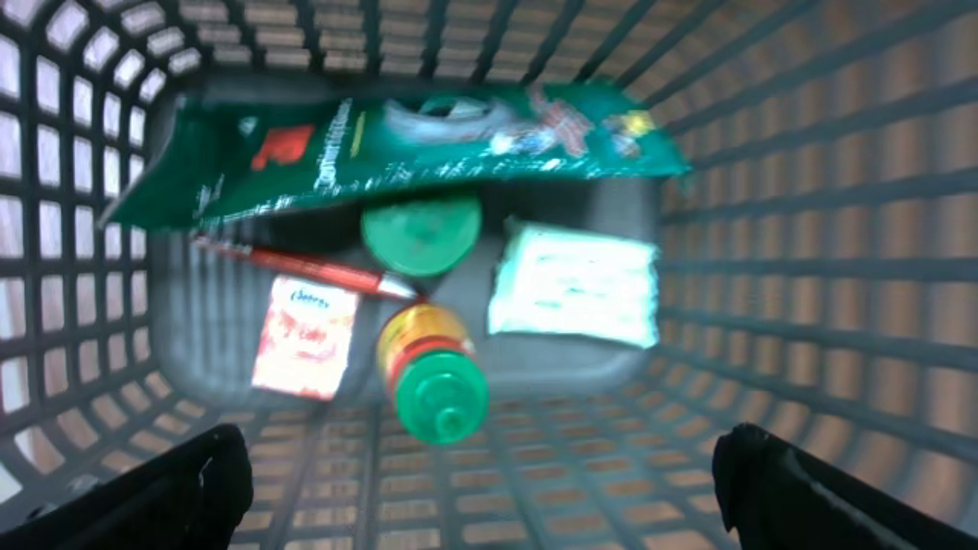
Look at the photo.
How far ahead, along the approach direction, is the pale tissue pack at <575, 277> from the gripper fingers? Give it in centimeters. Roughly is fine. 24 cm
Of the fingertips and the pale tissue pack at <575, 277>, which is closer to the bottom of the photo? The fingertips
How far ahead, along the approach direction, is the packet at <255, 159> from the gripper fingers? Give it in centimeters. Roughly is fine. 20 cm
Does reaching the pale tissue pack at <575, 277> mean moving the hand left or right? Right
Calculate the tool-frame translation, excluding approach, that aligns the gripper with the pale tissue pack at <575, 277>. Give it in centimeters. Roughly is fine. Right: 6 cm, then down: 8 cm
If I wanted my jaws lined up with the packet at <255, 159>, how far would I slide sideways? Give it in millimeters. Left: 128 mm
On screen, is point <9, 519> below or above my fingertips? Below
